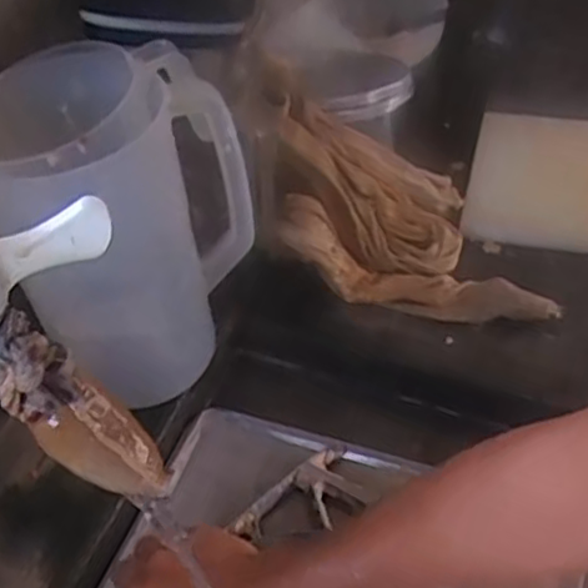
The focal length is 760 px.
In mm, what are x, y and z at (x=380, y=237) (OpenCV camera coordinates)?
(82, -53, 730)

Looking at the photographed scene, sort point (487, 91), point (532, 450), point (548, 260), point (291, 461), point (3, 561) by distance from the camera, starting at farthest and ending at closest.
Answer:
point (487, 91) → point (548, 260) → point (291, 461) → point (3, 561) → point (532, 450)

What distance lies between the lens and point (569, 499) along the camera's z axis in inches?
13.27

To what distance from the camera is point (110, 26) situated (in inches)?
21.63

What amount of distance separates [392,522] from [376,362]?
1.010 ft

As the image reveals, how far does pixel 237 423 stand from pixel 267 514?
93 mm

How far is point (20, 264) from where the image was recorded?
0.245 m

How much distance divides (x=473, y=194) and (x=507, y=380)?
0.663 feet

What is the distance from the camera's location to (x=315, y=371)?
0.730m

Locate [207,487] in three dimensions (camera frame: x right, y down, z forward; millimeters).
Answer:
(-74, 167, 653)

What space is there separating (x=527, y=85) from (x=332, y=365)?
1.676ft

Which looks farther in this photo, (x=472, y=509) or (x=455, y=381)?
(x=455, y=381)

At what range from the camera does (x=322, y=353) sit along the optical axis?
2.329 ft

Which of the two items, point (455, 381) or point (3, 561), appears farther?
point (455, 381)

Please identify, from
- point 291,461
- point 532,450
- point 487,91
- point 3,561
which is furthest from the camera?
point 487,91

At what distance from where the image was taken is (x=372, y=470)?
24.54 inches

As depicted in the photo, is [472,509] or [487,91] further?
[487,91]

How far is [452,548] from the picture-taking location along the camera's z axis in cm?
36.9

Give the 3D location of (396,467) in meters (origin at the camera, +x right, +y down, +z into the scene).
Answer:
(0.084, 0.142, 0.626)

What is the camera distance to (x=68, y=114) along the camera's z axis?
0.588 meters

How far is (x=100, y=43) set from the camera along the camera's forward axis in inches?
21.63

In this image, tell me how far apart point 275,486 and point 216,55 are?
34.4 cm

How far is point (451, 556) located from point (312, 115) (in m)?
0.471
